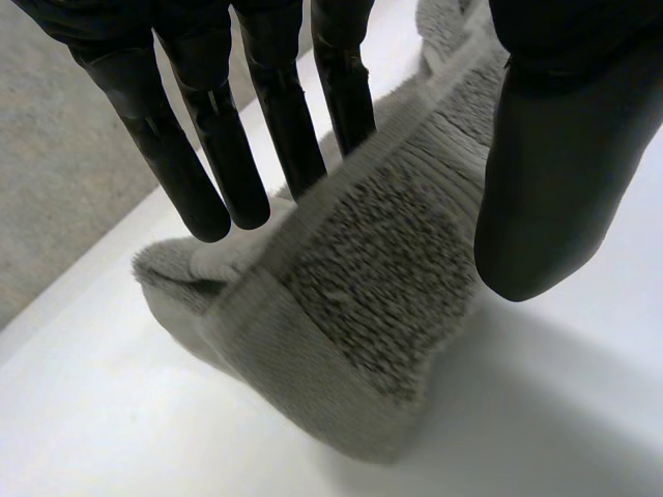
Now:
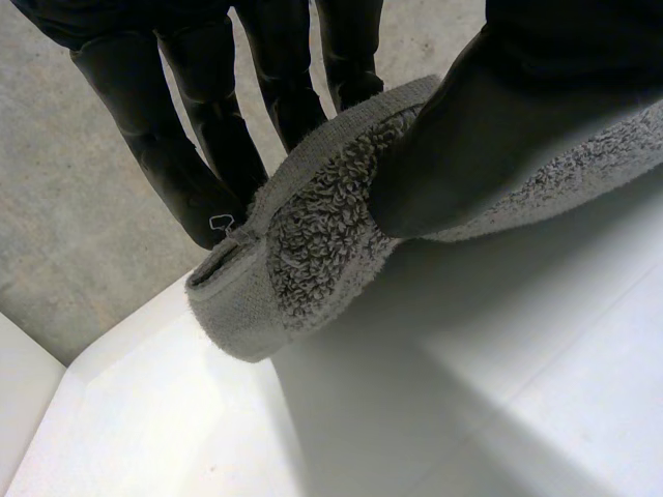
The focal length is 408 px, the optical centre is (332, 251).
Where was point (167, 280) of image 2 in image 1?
[80, 248]
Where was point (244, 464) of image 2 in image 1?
[163, 407]
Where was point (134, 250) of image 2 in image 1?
[35, 220]
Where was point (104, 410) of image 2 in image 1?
[23, 388]
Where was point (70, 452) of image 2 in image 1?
out of view
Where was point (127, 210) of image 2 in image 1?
[17, 177]
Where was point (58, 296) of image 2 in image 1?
out of view
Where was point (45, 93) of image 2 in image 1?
out of view
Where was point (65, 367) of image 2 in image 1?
out of view
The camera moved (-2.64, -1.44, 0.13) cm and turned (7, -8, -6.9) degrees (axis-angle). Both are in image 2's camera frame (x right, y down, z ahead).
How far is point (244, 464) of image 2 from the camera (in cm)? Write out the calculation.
In image 1: (163, 407)
Lens distortion: small
With the camera's turn undone = (163, 407) rotated by (-7, 8, 6.9) degrees = (199, 439)
Parallax in x = 199 - 244 = -45 px
Pixels from centre = 199 - 332 = -133 px
Depth = (focal length * move right - pixels from centre * move ahead) / parallax = (408 * (-2.64) - (-133) * 0.13) / (-45) = (-1077.12 - (-17.29)) / (-45) = -1059.83 / (-45) = 23.6 cm
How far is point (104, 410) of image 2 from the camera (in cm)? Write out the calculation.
In image 1: (23, 388)
Lens distortion: small
With the camera's turn undone = (23, 388) rotated by (-7, 8, 6.9) degrees = (78, 397)
Parallax in x = 78 - 104 = -26 px
Pixels from centre = 78 - 332 = -254 px
Depth = (focal length * move right - pixels from centre * move ahead) / parallax = (408 * (-2.64) - (-254) * 0.13) / (-26) = (-1077.12 - (-33.02)) / (-26) = -1044.1 / (-26) = 40.2 cm
